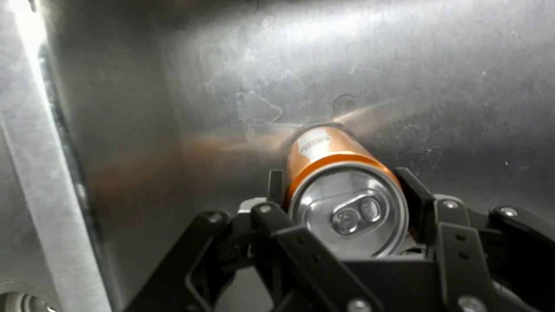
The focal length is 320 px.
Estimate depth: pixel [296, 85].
Around 9.4 in.
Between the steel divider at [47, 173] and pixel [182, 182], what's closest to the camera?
The steel divider at [47, 173] sits closer.
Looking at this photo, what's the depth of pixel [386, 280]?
Pixel [386, 280] sits about 3.5 in away.
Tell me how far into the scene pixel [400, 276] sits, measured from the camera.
Maybe 3.6 in.
